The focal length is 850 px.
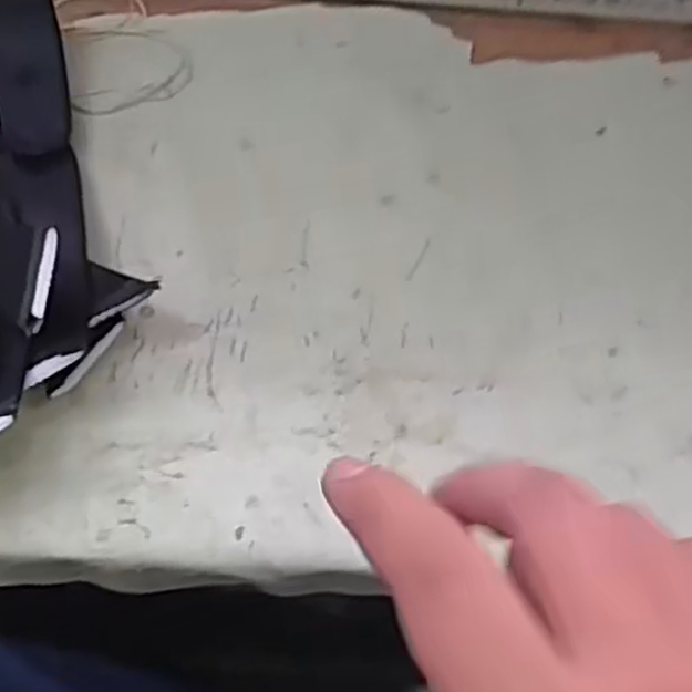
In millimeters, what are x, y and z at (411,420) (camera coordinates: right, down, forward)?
(32, 38, 428)

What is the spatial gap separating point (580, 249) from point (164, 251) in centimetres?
23.1

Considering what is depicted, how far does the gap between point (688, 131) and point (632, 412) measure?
19.7 centimetres

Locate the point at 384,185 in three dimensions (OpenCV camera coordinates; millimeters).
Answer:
(21, -91, 490)

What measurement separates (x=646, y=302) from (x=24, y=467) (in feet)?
1.102

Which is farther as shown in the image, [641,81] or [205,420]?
[641,81]

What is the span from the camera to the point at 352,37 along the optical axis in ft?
1.724

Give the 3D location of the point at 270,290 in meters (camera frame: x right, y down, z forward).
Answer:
(-0.041, -0.029, 0.454)

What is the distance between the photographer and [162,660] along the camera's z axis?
525 mm

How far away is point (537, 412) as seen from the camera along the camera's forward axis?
439 millimetres

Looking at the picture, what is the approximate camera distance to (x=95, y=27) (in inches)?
20.13

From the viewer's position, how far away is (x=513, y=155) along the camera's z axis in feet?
1.677

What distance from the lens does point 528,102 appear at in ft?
1.741

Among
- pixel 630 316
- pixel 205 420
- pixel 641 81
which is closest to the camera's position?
pixel 205 420

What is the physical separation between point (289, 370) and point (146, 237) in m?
0.110

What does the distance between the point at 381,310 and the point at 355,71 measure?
0.160m

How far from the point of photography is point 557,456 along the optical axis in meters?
0.428

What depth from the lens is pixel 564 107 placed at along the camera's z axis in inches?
20.90

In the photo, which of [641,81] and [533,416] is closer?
[533,416]

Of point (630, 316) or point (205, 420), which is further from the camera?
point (630, 316)

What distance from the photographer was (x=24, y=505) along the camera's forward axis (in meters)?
0.394

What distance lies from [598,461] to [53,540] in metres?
0.267

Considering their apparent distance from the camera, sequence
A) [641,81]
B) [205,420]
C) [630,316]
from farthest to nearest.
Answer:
[641,81]
[630,316]
[205,420]
